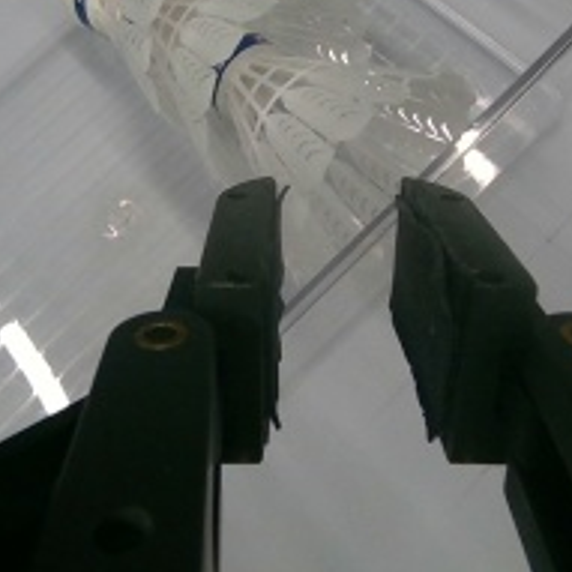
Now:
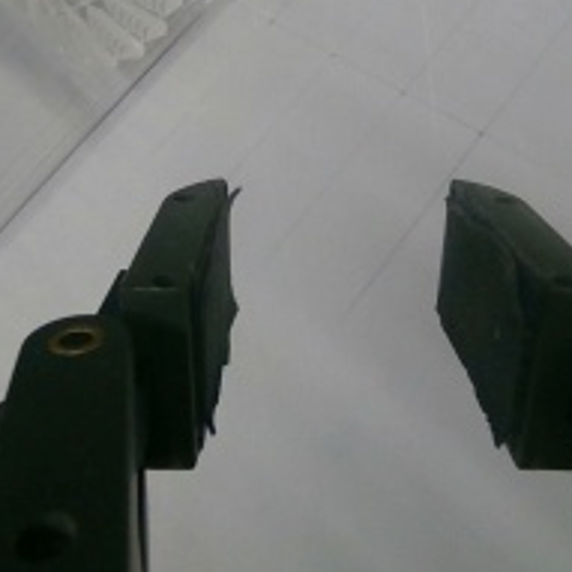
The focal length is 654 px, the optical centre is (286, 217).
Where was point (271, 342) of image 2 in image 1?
out of view
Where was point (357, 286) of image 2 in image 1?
out of view
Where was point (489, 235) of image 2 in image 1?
on the gripper
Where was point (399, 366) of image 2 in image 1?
out of view
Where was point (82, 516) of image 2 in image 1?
on the gripper
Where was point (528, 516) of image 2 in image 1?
out of view
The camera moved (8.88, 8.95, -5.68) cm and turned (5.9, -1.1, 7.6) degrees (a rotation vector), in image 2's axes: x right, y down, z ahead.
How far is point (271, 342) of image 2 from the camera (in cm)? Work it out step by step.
In image 1: out of view, so can't triangulate
Estimated depth ≈ 19.7 cm
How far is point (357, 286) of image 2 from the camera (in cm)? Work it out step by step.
In image 1: out of view, so can't triangulate
Estimated depth ≈ 19.8 cm
